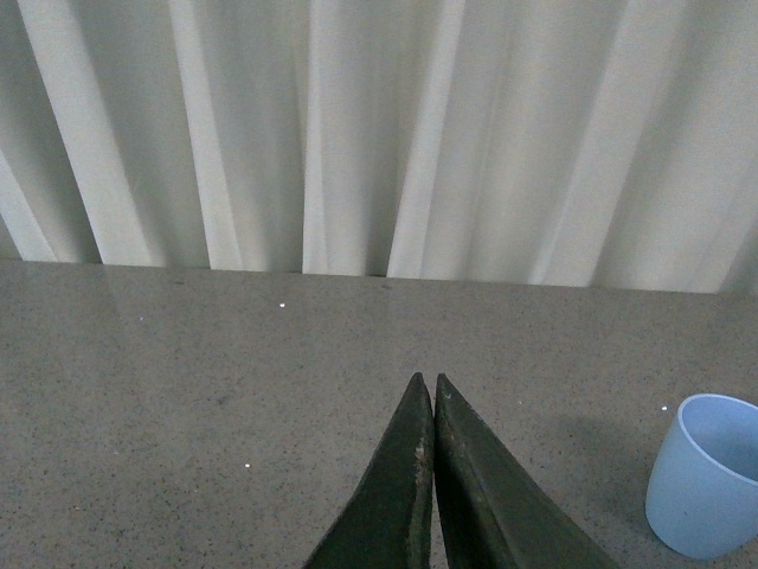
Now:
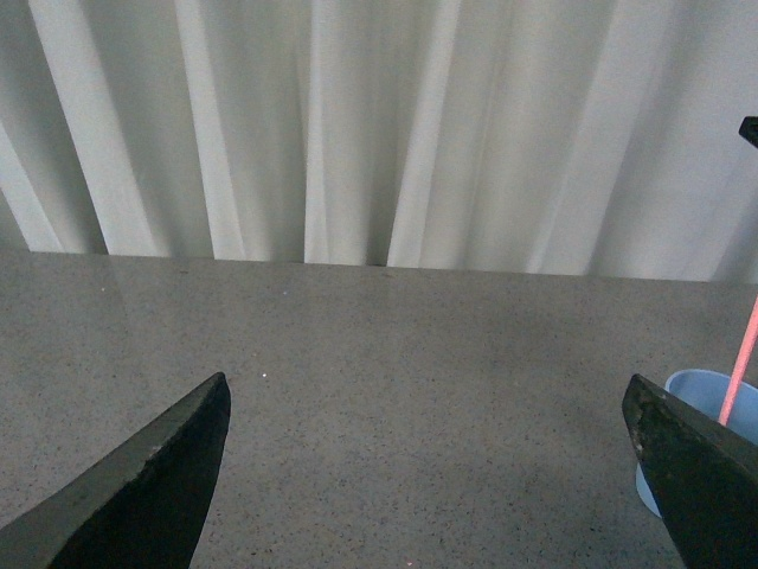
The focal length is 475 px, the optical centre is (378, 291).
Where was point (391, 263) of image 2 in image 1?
[391, 274]
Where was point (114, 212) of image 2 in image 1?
[108, 221]
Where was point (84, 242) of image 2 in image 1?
[77, 251]
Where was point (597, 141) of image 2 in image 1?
[603, 151]
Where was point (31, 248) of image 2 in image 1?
[23, 257]
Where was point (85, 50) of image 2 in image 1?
[77, 56]
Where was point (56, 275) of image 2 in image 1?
[48, 285]
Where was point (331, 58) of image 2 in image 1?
[329, 65]
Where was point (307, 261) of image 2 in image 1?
[305, 271]
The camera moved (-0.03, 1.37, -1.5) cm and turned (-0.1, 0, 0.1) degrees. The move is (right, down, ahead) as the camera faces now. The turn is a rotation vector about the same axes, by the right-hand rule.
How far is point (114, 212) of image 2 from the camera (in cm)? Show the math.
Same point in image 1: (108, 221)
Lens distortion: small
Corrected for the turn = (108, 221) rotated by (0.1, 0, -0.1) degrees = (108, 221)
Disparity in y = 221 - 212 = 9 px, too small to triangulate
Estimated depth ≈ 63.8 cm
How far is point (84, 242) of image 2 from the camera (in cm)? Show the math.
Same point in image 1: (77, 251)
Lens distortion: small
Corrected for the turn = (77, 251) rotated by (0.1, 0, -0.1) degrees = (77, 251)
Disparity in y = 251 - 242 = 9 px, too small to triangulate
Estimated depth ≈ 68.7 cm
